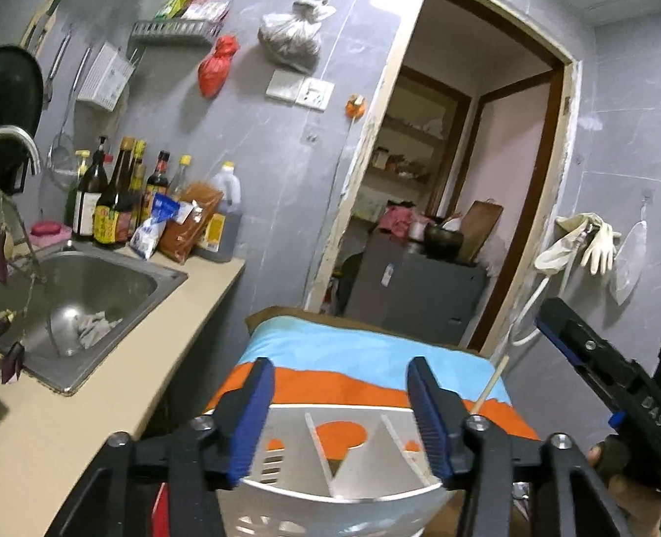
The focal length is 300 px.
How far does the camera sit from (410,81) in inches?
74.43

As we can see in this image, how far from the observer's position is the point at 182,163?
2.368 ft

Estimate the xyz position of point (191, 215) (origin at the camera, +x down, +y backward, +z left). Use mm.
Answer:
(-131, -671, 335)

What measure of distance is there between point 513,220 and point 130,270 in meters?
1.555

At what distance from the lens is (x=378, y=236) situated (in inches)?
64.46

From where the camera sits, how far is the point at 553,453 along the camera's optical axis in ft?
0.173

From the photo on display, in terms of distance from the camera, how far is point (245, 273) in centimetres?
85.6

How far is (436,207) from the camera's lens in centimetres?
209.4

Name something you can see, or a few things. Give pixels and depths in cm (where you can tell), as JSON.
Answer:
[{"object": "white slotted utensil holder", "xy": [336, 512], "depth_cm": 11.0}, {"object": "wooden chopstick", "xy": [490, 386]}, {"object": "beige counter", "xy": [89, 423]}, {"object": "steel sink", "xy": [89, 290], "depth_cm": 53.1}, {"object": "grey cabinet", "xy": [415, 290], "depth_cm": 132.3}]

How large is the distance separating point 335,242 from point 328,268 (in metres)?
0.077

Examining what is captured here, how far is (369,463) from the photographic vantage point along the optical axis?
184 millimetres

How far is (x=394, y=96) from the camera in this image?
1.997 m

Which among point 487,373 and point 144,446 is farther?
point 487,373

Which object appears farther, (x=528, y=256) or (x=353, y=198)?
(x=528, y=256)

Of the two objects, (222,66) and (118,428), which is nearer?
(118,428)

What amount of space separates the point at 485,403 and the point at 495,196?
1408 mm

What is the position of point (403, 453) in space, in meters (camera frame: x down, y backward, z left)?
(0.116, -0.162, -0.046)

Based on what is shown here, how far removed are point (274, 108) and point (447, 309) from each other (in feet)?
3.765
